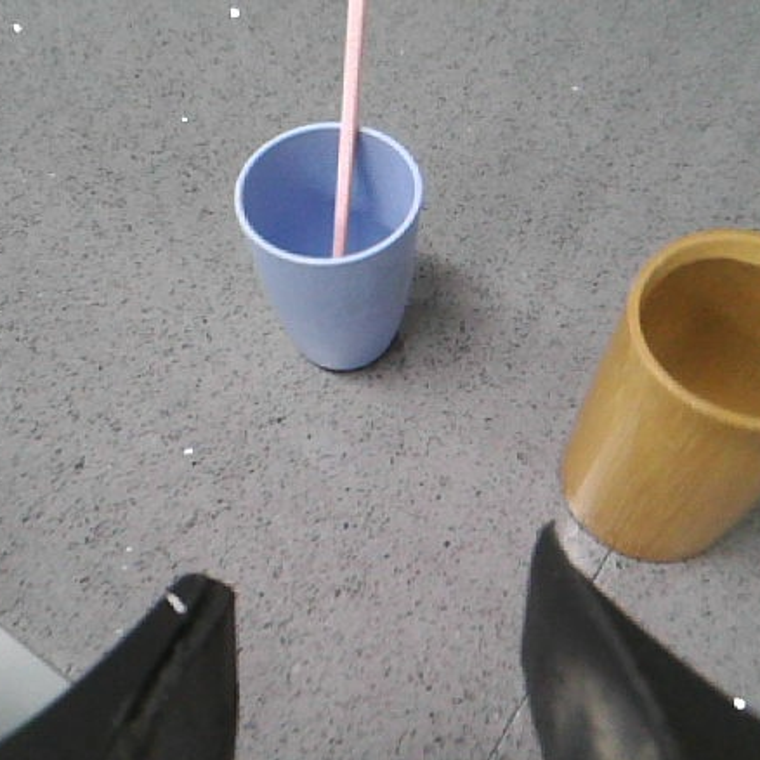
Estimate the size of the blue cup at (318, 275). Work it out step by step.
True size ≈ 11.3 cm
Endpoints: (308, 359), (337, 123)
Apparent size = √((337 − 308)² + (359 − 123)²) = 238 px
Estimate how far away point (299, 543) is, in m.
0.39
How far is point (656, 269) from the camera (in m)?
0.30
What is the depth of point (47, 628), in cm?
37.9
